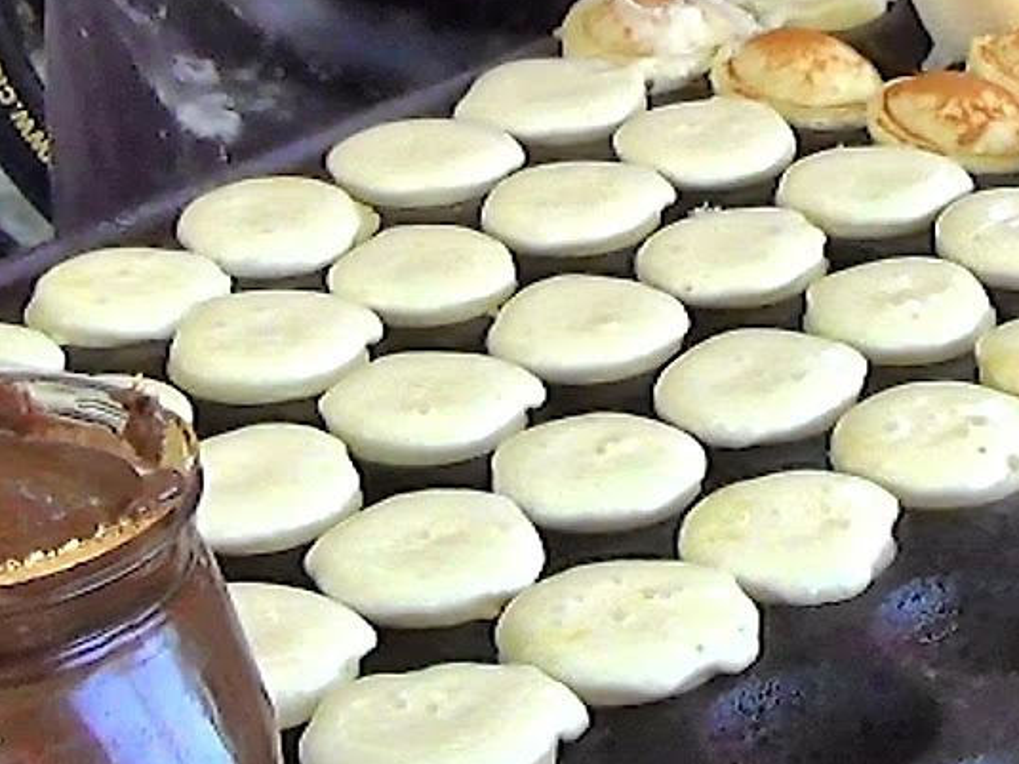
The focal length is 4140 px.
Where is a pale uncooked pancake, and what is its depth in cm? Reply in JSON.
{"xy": [635, 629], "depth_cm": 89.4}
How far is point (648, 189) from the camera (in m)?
1.098
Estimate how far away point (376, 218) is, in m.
1.094
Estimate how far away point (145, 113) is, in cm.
132.9
